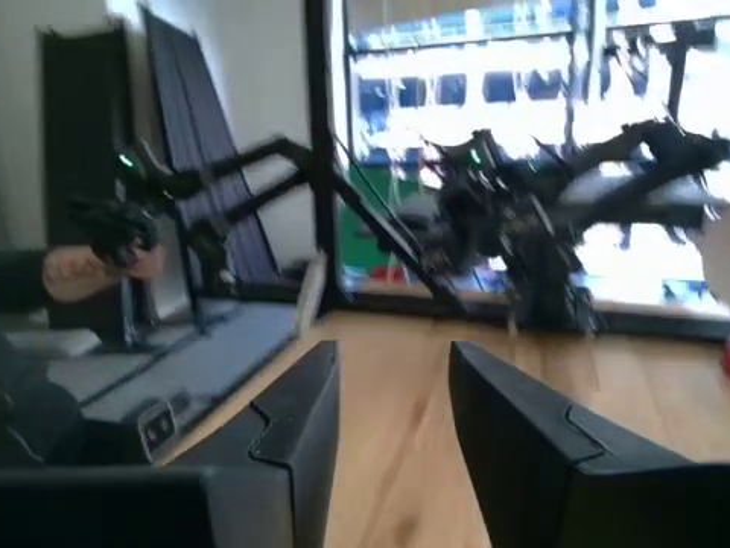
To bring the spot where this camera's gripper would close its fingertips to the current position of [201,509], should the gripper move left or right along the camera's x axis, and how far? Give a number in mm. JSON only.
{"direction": "left", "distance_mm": 20}

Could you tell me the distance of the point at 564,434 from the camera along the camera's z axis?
6.6 cm

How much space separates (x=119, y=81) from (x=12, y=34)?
1.289 meters

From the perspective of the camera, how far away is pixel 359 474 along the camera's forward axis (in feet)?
1.511

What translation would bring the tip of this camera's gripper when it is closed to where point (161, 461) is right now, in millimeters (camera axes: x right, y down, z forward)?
(-211, 168, 375)

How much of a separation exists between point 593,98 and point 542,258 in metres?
2.898

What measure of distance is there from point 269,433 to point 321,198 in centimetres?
76.7

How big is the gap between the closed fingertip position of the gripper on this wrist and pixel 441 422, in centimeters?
45.7

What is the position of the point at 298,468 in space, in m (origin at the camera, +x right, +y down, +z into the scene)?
(-0.008, 0.024, 0.060)

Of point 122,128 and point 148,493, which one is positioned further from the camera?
point 122,128

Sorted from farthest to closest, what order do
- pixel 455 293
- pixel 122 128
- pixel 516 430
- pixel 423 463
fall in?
pixel 122 128 > pixel 455 293 > pixel 423 463 > pixel 516 430

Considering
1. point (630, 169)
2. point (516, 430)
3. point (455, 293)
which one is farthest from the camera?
point (455, 293)

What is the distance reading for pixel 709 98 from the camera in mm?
2939

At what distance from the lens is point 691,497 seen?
1.64 inches

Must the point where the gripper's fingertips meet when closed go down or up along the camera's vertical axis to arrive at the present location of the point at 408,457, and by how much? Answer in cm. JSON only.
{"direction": "down", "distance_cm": 16.1}

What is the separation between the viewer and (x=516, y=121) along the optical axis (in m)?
3.341

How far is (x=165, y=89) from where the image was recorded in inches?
101.98

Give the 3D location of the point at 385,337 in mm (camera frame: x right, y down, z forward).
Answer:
(31, 97, 762)

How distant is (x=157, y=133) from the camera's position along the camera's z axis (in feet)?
8.210

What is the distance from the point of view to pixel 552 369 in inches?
25.23

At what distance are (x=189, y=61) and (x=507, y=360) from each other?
9.323 ft

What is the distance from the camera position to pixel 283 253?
3.908 m

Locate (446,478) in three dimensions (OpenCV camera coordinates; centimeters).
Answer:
(7.4, 18.8, 45.2)

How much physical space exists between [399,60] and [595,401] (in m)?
3.327

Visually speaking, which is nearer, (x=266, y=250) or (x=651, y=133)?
(x=651, y=133)

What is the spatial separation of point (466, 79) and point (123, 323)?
2.686 m

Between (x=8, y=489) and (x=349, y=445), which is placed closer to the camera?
(x=8, y=489)
